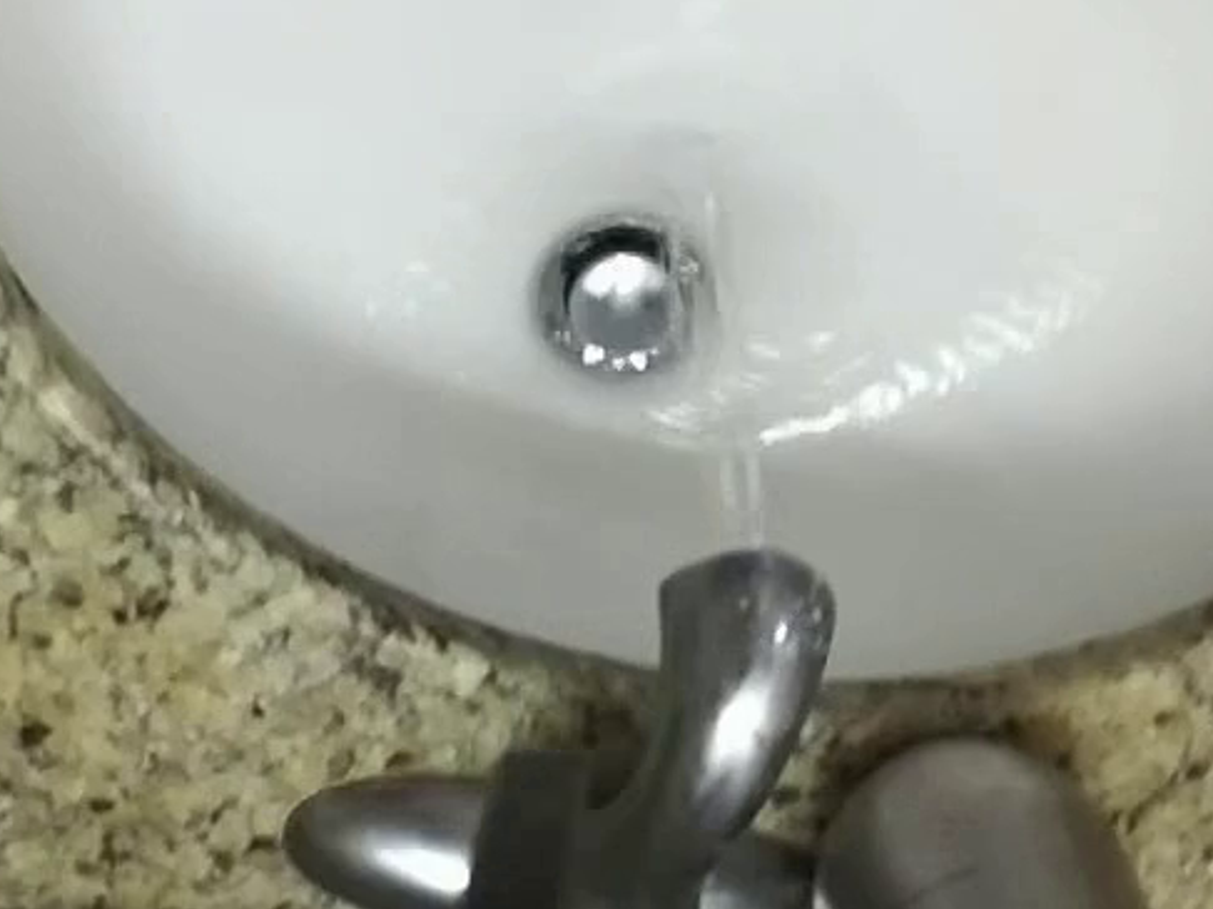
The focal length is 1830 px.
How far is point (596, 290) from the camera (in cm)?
44.8
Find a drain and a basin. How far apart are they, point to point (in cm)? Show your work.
Drain: pixel (621, 277), depth ≈ 44.6 cm
Basin: pixel (875, 145), depth ≈ 43.4 cm
Gap across the image ≈ 6.8 cm
Depth gap = 44.6 − 43.4 = 1.2 cm
Total distance = √(gap across the image² + depth gap²) = √(6.8² + 1.2²) = 6.9 cm
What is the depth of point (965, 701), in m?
0.524
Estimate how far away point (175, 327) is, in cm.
43.7
